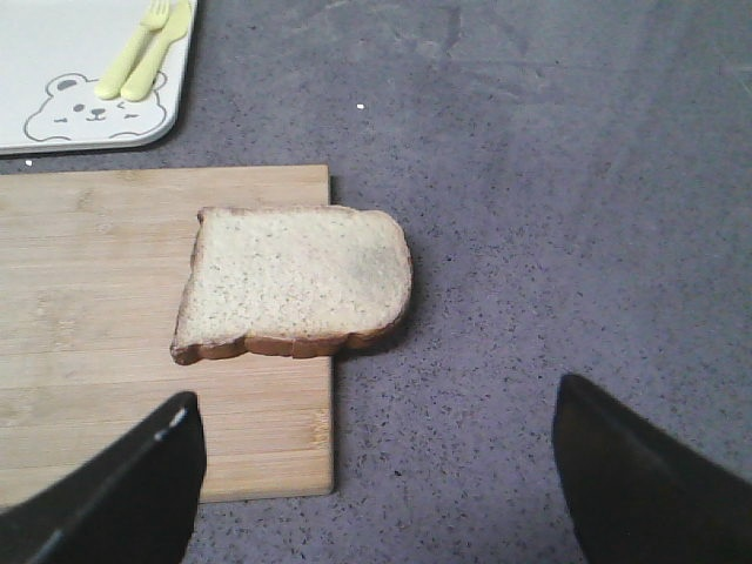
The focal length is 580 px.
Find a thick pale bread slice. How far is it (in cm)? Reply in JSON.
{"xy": [311, 281], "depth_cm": 35.2}
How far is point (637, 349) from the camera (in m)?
0.361
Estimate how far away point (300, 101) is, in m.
0.509
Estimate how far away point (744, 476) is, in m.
0.314
